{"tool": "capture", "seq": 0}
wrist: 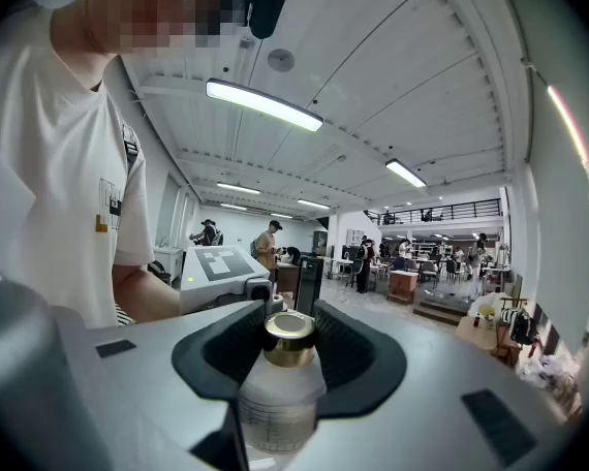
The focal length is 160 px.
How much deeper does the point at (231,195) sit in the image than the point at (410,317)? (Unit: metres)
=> About 2.33m.
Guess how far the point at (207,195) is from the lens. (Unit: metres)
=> About 4.91m.
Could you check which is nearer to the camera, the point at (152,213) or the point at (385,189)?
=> The point at (152,213).
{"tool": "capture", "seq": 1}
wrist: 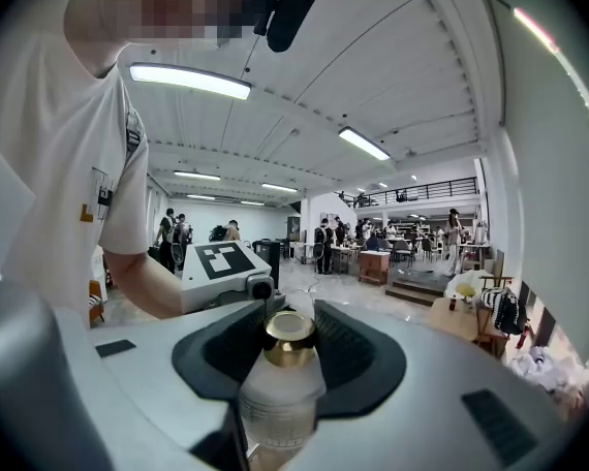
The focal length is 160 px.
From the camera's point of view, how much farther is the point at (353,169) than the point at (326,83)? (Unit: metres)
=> About 2.52m.
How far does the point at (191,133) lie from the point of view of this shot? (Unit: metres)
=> About 2.19m.
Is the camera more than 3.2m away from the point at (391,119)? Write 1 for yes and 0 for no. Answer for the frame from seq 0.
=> 0
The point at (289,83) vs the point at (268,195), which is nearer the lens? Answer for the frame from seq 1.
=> The point at (289,83).
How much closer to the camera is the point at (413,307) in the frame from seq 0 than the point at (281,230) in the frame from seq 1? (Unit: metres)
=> 2.62m.
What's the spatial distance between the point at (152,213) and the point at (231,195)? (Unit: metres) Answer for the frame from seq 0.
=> About 2.70m.
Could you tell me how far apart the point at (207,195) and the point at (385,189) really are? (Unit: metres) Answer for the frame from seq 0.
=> About 5.66m.
